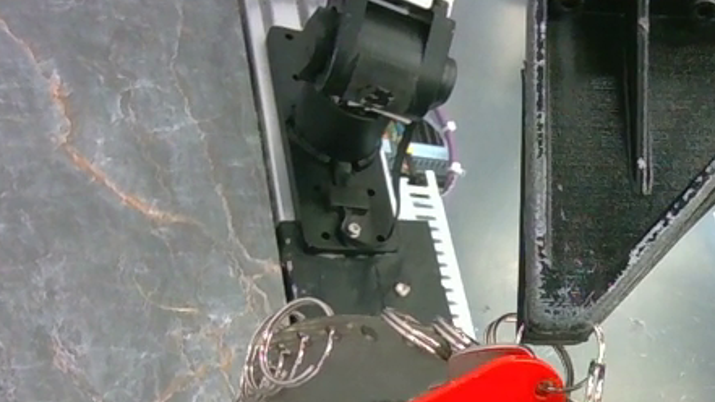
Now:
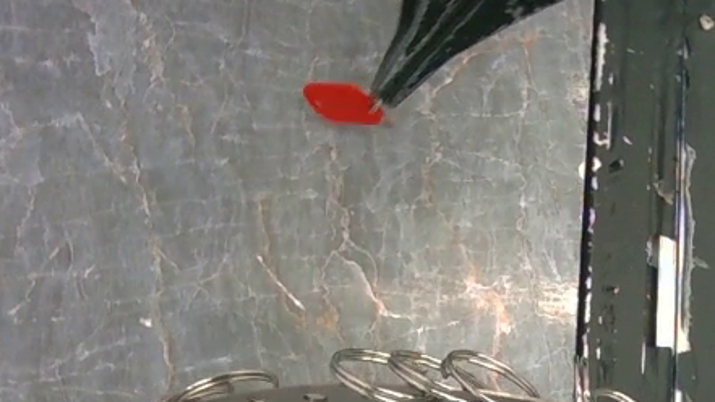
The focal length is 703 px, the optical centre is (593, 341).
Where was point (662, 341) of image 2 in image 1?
out of view
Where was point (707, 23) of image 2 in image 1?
[403, 289]
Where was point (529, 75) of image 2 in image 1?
[233, 398]
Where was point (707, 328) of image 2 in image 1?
out of view
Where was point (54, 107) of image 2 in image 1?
out of view
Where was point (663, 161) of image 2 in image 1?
out of view
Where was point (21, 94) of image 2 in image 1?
out of view
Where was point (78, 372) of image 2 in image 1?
out of view
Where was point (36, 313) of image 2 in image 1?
out of view
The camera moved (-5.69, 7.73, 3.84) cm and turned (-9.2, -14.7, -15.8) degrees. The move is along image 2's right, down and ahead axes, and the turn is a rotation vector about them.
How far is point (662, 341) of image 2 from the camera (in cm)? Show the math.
Match in image 1: out of view, so can't triangulate
Estimated depth ≈ 42.6 cm
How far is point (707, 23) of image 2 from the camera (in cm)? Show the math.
Match in image 1: (403, 289)
Lens distortion: small
With the camera's turn undone = (403, 289) rotated by (9.2, 14.7, 15.8) degrees = (620, 152)
Disparity in y = 152 - 23 = 129 px
Pixels from centre = 152 - 341 = -189 px
Depth = (focal length · move down - pixels from centre · move ahead) / disparity = (703 · 7.73 - (-189) · 3.84) / 129 = (5434.19 - (-725.76)) / 129 = 6159.95 / 129 = 47.8 cm
